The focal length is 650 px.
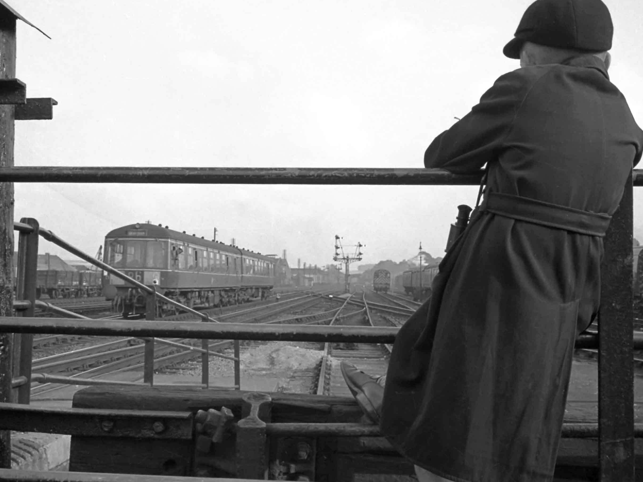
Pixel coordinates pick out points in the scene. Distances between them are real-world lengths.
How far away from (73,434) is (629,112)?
1.97 metres

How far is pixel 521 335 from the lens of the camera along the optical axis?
1463 mm

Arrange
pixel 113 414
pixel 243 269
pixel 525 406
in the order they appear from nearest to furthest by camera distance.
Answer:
pixel 525 406 < pixel 113 414 < pixel 243 269

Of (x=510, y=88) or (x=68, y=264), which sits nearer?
(x=510, y=88)

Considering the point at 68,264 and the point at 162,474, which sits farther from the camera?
the point at 68,264

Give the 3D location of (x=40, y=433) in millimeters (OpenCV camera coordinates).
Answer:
(-1438, 986, 3180)

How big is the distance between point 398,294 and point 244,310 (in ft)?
142

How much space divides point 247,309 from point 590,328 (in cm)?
3008

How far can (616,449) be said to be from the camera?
5.62 ft

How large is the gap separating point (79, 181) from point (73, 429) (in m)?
0.95

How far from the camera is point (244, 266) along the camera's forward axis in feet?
134

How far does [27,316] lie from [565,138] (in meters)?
3.15

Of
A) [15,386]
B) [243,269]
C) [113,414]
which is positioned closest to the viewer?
[113,414]

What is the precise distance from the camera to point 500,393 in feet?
4.81

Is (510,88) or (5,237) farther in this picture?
(5,237)

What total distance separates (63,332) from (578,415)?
3.14 metres

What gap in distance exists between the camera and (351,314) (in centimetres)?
2938

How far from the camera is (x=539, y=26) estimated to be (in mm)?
1639

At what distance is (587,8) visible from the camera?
1634 millimetres

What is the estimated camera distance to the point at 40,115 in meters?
2.74

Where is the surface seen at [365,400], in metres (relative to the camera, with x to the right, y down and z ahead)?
(0.12, 0.46, 1.91)

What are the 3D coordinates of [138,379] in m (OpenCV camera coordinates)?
(-3.09, 2.35, 10.69)

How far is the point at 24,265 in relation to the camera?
4.05 metres
